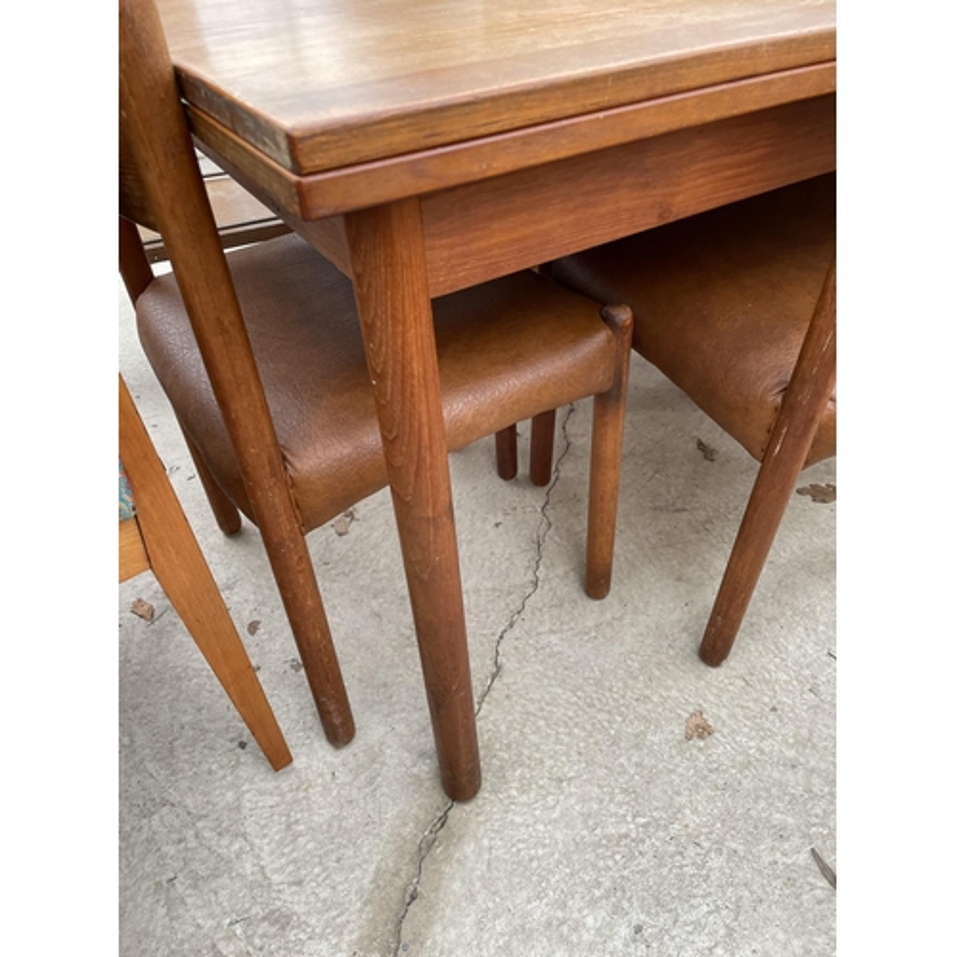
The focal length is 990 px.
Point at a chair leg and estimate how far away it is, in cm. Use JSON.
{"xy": [776, 477], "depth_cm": 120.2}
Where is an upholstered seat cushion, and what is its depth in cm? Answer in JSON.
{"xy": [335, 378], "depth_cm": 111.7}
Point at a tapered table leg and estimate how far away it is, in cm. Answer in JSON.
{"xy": [416, 469], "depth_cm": 96.0}
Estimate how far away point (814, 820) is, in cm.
128.9
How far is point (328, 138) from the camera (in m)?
0.75
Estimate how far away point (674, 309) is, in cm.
126.7
